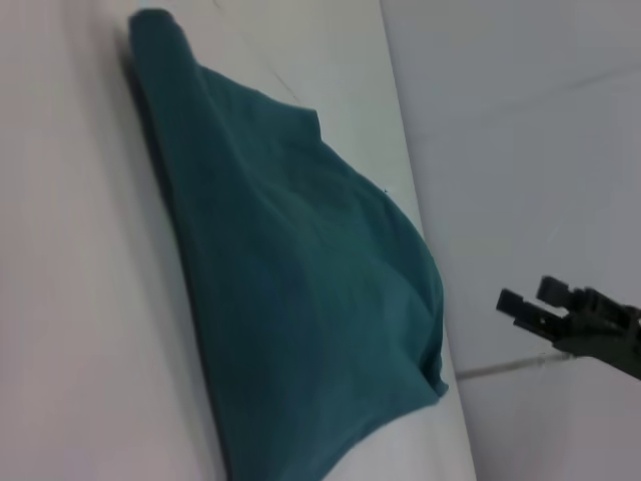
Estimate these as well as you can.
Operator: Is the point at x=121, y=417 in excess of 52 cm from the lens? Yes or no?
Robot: No
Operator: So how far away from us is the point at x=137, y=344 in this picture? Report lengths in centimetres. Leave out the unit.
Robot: 24.5
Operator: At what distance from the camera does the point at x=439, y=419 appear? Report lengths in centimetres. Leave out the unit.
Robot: 68.2
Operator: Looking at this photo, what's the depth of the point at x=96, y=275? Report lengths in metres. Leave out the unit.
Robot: 0.234
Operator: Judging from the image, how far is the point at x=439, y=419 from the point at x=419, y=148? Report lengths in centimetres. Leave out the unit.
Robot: 42.7
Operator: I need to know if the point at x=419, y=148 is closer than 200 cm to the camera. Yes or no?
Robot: Yes
